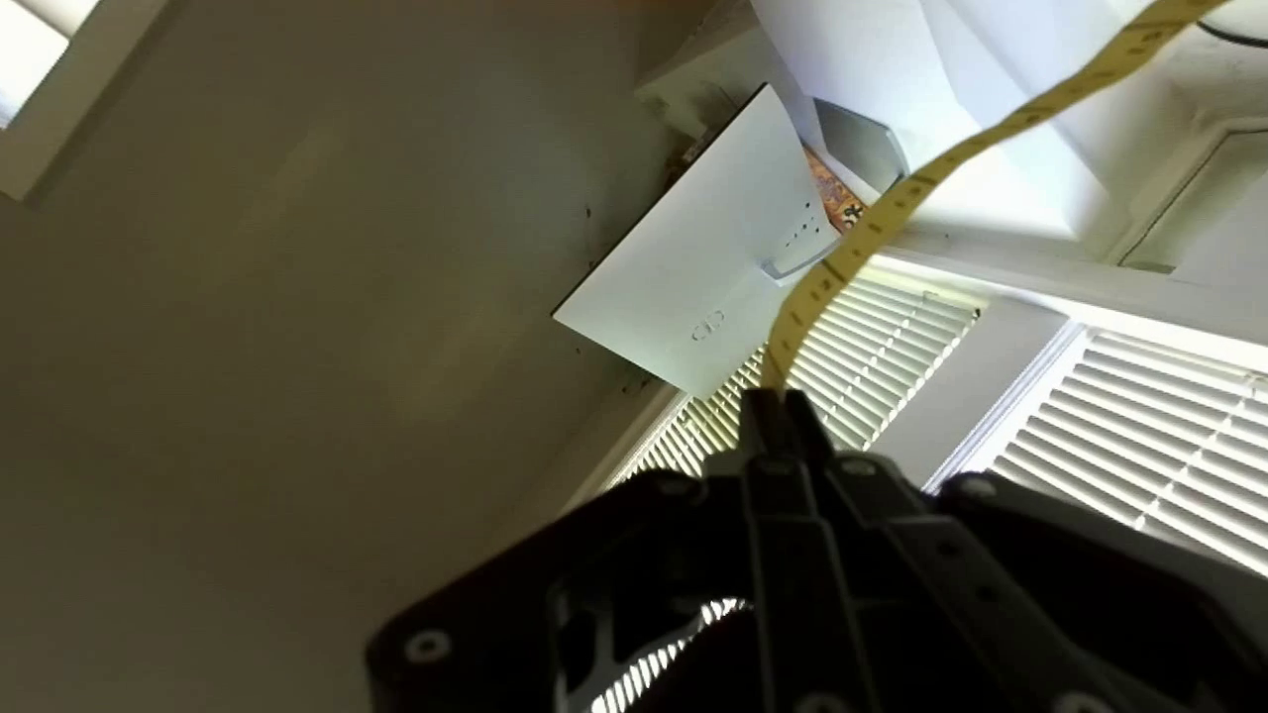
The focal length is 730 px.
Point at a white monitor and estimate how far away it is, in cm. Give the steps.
Pixel: (676, 300)
Edge pixels: (628, 358), (807, 164)
Size in pixels = √((807 - 628)² + (358 - 164)²) = 264 px
Real size ≈ 34.4 cm
Distance = focal length · real size / size in pixels = 730 · 34.4 / 264 = 95.1 cm
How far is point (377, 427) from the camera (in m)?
1.800
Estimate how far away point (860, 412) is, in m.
1.054
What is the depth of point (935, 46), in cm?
69.6
